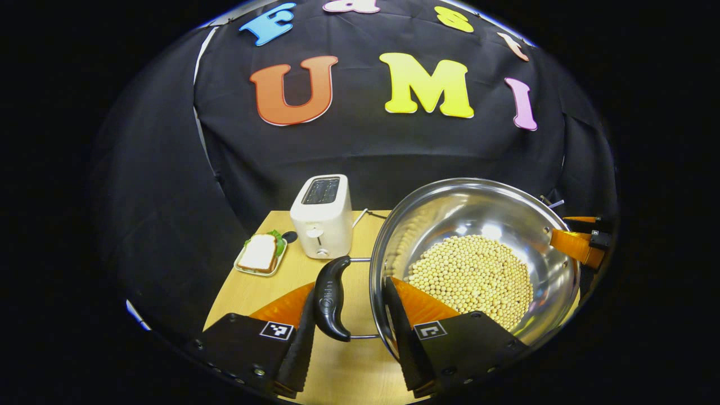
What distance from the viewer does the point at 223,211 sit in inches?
22.88

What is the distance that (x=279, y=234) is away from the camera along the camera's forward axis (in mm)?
467

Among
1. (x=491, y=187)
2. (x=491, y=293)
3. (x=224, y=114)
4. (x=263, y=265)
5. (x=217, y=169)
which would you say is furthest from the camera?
(x=217, y=169)

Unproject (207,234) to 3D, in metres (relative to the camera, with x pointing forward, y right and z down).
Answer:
(0.504, -0.589, 0.127)

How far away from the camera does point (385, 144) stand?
0.589 metres

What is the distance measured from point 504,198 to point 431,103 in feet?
1.683

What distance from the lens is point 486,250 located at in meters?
0.180

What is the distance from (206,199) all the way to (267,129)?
381 mm

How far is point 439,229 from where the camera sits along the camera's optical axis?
0.650 ft

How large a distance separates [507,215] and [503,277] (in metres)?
0.094

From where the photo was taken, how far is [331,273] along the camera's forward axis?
4.86 inches

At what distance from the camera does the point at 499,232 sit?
0.615 feet

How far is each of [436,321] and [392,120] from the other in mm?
621

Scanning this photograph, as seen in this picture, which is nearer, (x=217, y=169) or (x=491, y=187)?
(x=491, y=187)

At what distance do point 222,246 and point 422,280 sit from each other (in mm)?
756

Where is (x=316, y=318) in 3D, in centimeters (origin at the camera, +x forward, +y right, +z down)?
(9.4, -2.8, 8.4)

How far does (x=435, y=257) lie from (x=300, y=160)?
57.0cm

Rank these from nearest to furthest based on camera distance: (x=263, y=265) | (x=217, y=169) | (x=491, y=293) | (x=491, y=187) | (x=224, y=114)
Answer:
(x=491, y=293) < (x=491, y=187) < (x=263, y=265) < (x=224, y=114) < (x=217, y=169)

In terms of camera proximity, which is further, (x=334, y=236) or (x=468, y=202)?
(x=334, y=236)

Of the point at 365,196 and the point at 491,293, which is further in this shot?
the point at 365,196

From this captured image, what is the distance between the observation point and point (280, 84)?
429 millimetres

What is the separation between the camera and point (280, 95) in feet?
1.498

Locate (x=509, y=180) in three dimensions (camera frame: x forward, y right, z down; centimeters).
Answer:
(59.4, 67.7, -12.6)
